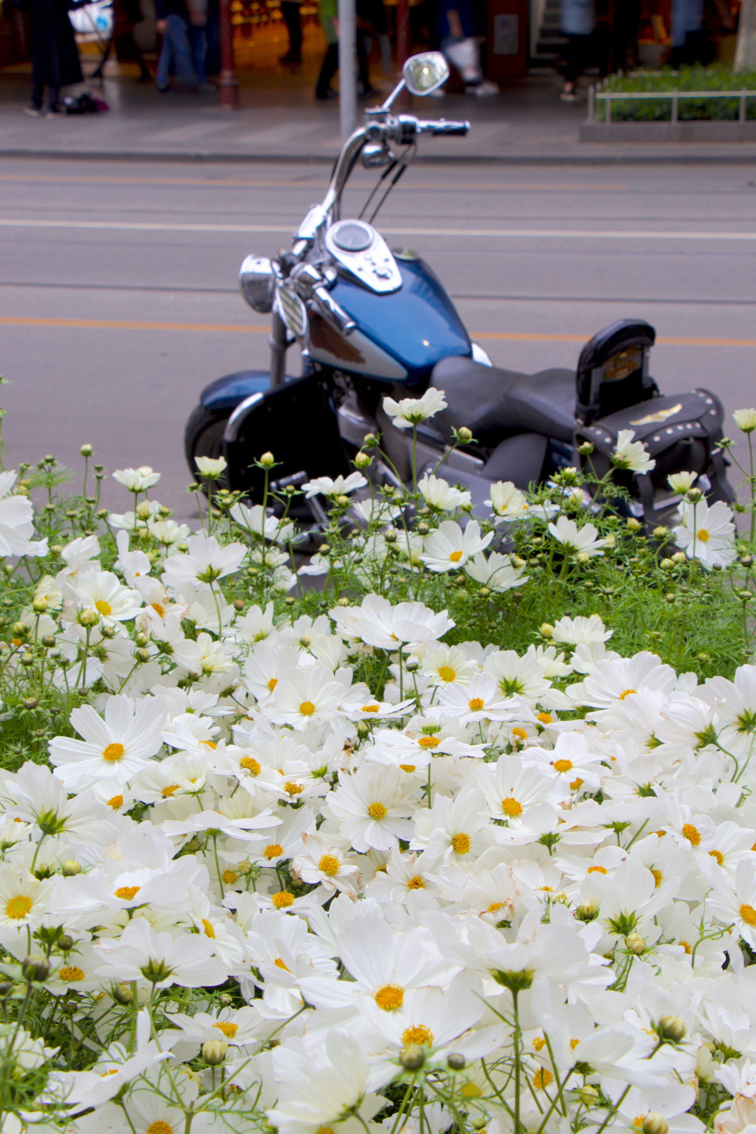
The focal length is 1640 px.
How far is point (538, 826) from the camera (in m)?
2.56
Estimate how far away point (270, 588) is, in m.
3.31
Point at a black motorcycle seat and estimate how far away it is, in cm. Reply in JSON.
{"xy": [504, 400], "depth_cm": 435.2}
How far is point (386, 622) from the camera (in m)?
2.88
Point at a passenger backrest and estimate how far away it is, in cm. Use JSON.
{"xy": [614, 370], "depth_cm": 406.0}
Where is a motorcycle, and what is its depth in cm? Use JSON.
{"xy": [416, 352], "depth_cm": 472.9}
